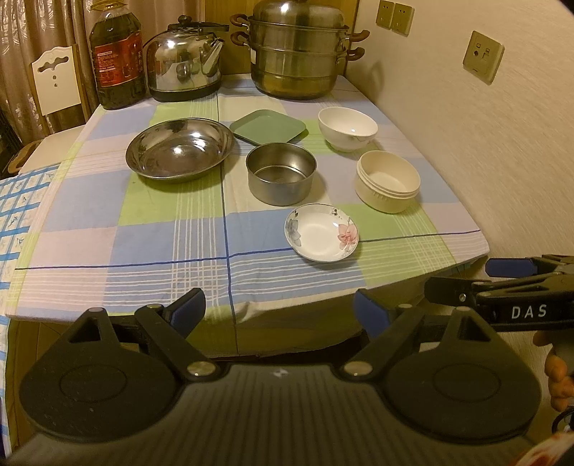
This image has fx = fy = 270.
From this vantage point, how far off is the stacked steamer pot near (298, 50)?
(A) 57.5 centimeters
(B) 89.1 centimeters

(A)

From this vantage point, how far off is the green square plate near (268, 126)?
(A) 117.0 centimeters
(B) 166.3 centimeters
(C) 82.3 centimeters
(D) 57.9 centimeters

(D)

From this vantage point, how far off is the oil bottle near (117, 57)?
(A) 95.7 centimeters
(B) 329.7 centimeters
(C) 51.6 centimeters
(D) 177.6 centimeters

(C)

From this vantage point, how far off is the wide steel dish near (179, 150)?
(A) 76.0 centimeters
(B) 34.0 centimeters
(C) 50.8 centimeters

(C)

